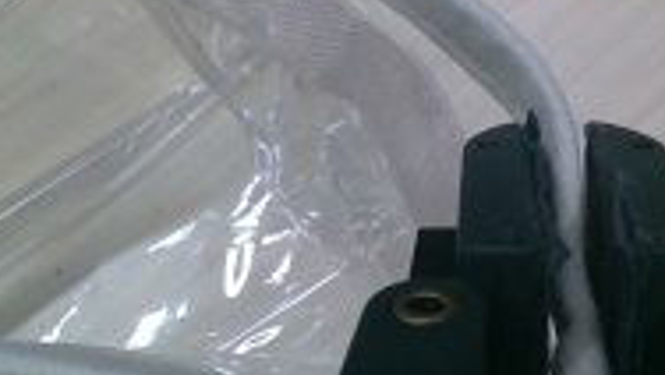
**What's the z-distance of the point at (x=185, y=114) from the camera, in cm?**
32.7 centimeters

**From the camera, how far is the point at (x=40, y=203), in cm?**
32.9 centimeters

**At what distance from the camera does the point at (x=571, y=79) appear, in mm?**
292 millimeters

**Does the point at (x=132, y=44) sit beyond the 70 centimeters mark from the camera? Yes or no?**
no

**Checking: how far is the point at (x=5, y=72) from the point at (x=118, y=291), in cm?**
11.4 centimeters

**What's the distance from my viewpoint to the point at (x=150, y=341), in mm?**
305 millimeters

